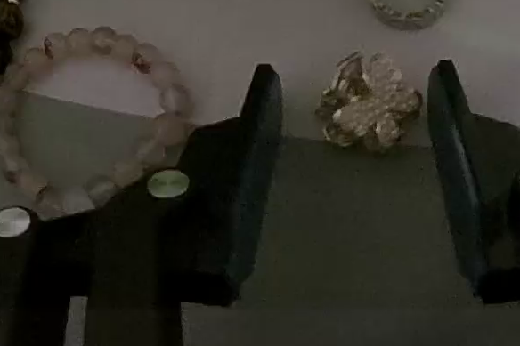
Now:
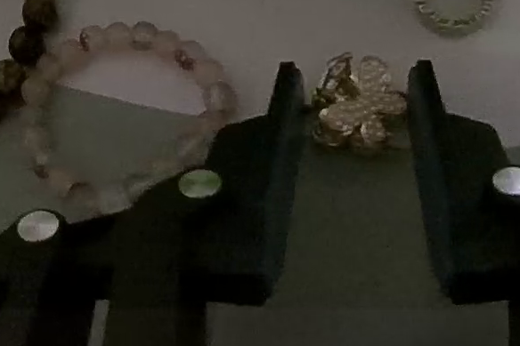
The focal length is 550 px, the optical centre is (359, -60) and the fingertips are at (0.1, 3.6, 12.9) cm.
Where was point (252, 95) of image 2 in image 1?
[209, 97]
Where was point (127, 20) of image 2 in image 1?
[88, 26]
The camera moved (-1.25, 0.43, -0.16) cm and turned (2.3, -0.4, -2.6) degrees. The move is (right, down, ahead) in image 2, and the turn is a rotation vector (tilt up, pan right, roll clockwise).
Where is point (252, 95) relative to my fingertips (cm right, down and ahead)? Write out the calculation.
Match in image 1: (209, 97)
Lens distortion: too large to triangulate
Estimated depth ≈ 13.2 cm
Right of the camera ≈ -2.7 cm
Down from the camera ≈ 3.9 cm
Offset = (right, down, depth) - fingertips = (-2.7, 3.9, 13.2) - (0.1, 3.6, 12.9) = (-2.8, 0.3, 0.3) cm
Between the fingers? maybe
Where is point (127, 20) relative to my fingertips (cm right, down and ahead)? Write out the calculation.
Match in image 1: (88, 26)
Lens distortion: too large to triangulate
Estimated depth ≈ 14.7 cm
Right of the camera ≈ -6.6 cm
Down from the camera ≈ 2.3 cm
Offset = (right, down, depth) - fingertips = (-6.6, 2.3, 14.7) - (0.1, 3.6, 12.9) = (-6.7, -1.3, 1.8) cm
Between the fingers? no
